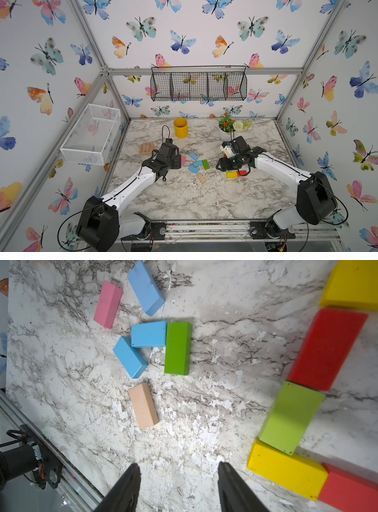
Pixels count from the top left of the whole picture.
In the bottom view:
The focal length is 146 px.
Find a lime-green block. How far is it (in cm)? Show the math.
Pixel: (290, 416)
Edges: (275, 447), (305, 387)
Span in the image = √((305 − 275)² + (447 − 387)²) = 67 px
Physical span ≈ 6.0 cm
Depth = focal length × physical span ÷ span in the image = 146 × 6.0 ÷ 67 = 13.1 cm
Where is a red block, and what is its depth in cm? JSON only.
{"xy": [327, 348], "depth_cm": 12.3}
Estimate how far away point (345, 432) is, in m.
0.133
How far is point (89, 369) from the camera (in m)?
0.282
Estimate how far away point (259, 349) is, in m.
0.157
